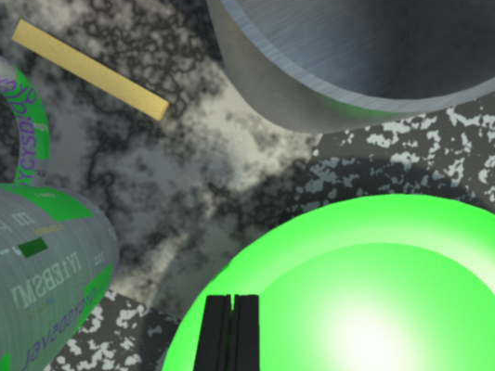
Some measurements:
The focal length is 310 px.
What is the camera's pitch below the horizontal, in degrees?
86°
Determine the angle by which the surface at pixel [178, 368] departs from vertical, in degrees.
57°
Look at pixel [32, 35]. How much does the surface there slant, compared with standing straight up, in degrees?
90°
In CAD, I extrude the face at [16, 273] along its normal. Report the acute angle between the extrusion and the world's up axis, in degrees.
89°
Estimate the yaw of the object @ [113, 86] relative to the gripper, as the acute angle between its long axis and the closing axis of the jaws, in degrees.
30°
